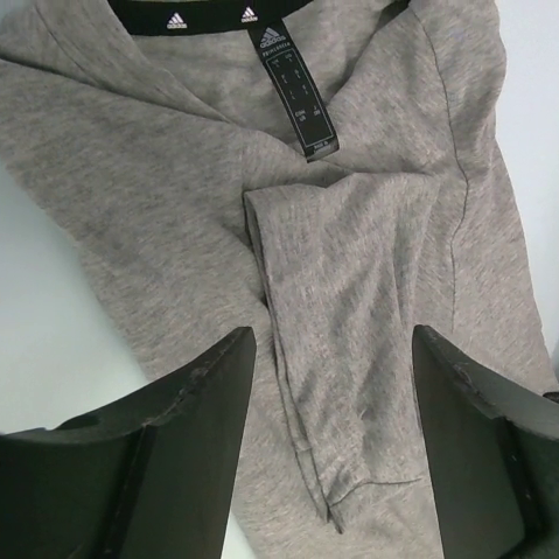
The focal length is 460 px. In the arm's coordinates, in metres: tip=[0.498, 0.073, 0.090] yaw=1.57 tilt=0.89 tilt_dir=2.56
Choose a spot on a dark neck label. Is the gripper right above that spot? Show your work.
Dark neck label: at (279, 55)
Where the gripper would land: (253, 298)
Offset right in the image ≈ 0.019 m
Offset up in the image ≈ 0.105 m
Image right, in the arm's axes = (cos(yaw), sin(yaw)) = (cos(1.57), sin(1.57)) = (0.001, 1.000)
Image up, in the arm's axes = (-sin(yaw), cos(yaw)) = (-1.000, 0.001)
Move = offset right × image right + offset up × image up = 0.019 × (0.001, 1.000) + 0.105 × (-1.000, 0.001) = (-0.105, 0.019) m
Goal = tip + move = (0.498, 0.073) + (-0.105, 0.019) = (0.393, 0.092) m
Distance to move = √((-0.105)² + 0.019²) = 0.107 m
Lined up (within 0.02 m)? 0.107 ≥ 0.02, so no
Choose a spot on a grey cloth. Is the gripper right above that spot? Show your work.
Grey cloth: at (154, 145)
Where the gripper would land: (253, 298)
Offset right in the image ≈ -0.036 m
Offset up in the image ≈ 0.065 m
Image right, in the arm's axes = (cos(yaw), sin(yaw)) = (cos(1.57), sin(1.57)) = (0.001, 1.000)
Image up, in the arm's axes = (-sin(yaw), cos(yaw)) = (-1.000, 0.001)
Move = offset right × image right + offset up × image up = -0.036 × (0.001, 1.000) + 0.065 × (-1.000, 0.001) = (-0.065, -0.036) m
Goal = tip + move = (0.498, 0.073) + (-0.065, -0.036) = (0.433, 0.037) m
Distance to move = √((-0.065)² + (-0.036)²) = 0.074 m
Lined up (within 0.02 m)? 0.074 ≥ 0.02, so no
